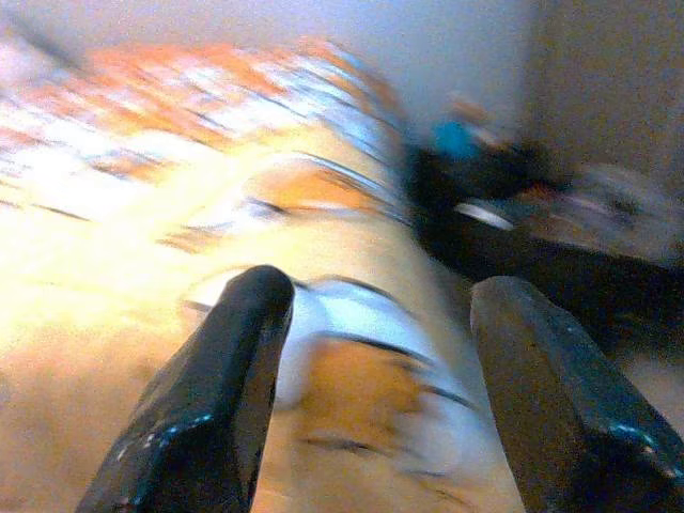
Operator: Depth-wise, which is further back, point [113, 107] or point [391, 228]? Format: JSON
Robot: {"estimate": "point [113, 107]"}
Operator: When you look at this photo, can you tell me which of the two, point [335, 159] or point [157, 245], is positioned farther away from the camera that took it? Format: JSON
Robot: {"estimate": "point [335, 159]"}
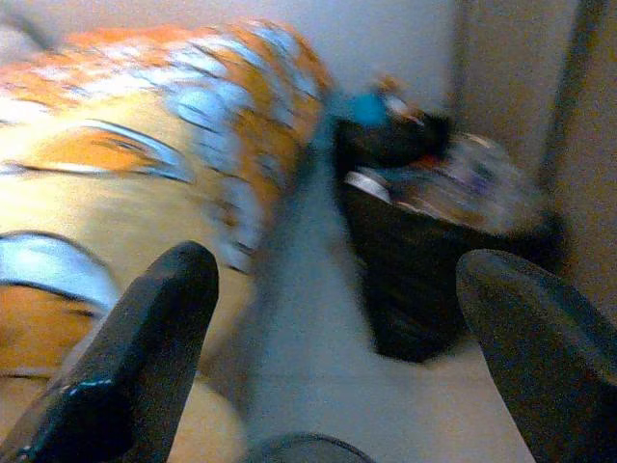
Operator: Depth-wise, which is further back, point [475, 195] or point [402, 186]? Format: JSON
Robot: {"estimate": "point [402, 186]"}
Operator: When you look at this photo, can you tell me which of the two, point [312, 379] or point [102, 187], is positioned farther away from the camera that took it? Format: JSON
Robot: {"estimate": "point [312, 379]"}
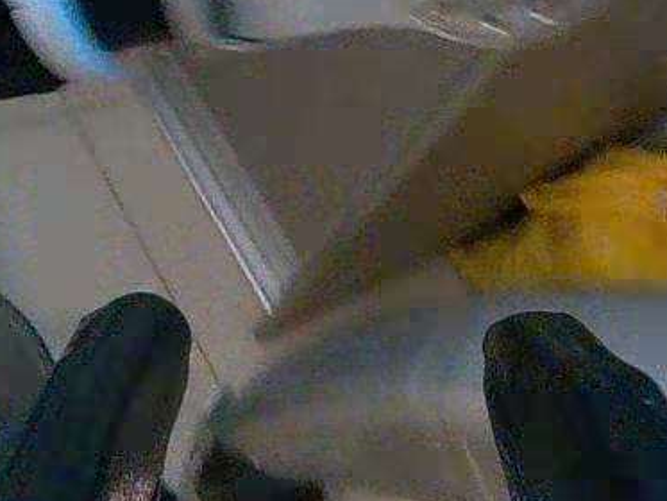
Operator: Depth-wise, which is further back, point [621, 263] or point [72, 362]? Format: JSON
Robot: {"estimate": "point [621, 263]"}
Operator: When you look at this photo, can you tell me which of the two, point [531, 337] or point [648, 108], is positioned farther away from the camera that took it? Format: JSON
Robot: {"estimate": "point [648, 108]"}
